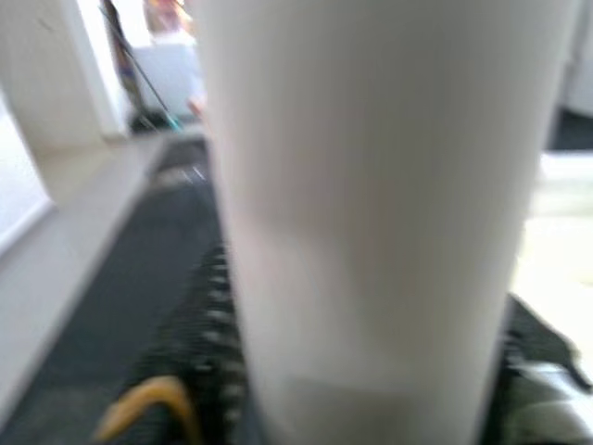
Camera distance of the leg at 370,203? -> 5 cm
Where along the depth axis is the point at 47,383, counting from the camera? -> 26 cm
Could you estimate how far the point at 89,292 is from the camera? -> 35 cm
